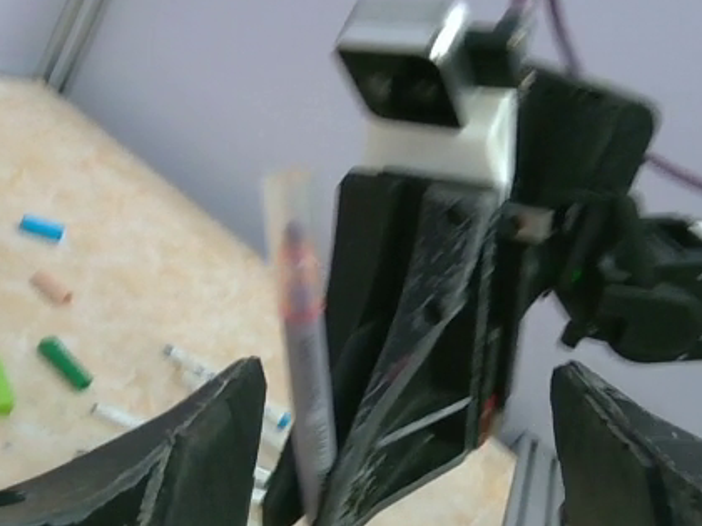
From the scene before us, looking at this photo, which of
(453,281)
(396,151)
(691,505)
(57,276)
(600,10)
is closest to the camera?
(691,505)

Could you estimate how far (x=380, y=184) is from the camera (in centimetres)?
22.8

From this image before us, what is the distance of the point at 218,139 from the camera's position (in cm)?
80.6

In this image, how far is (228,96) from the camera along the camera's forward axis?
0.792 metres

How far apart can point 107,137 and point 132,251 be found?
0.757 feet

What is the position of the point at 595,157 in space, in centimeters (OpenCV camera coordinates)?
(10.7, -4.6, 28.0)

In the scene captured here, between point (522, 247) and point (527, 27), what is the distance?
74 mm

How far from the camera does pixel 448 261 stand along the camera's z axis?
0.212 meters

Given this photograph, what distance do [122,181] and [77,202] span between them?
0.093 meters

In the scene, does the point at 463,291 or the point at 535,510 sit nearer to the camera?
the point at 463,291

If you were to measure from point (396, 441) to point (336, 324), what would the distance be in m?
0.044

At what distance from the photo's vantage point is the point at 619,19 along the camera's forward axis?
621mm

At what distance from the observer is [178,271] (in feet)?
2.065

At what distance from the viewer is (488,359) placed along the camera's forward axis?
23.6 centimetres

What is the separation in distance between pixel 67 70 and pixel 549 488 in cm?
76.2

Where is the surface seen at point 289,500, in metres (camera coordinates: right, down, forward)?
(-0.018, 0.072, 0.197)

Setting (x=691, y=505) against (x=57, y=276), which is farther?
(x=57, y=276)

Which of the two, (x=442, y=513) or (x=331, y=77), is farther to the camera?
(x=331, y=77)

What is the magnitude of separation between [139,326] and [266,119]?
0.341m

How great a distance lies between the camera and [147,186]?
73.9cm

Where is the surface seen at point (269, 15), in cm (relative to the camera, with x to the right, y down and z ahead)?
(-9.0, -27.8, 75.8)

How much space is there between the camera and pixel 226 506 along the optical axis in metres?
0.116

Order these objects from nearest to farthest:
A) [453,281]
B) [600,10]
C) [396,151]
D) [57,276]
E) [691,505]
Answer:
1. [691,505]
2. [453,281]
3. [396,151]
4. [57,276]
5. [600,10]
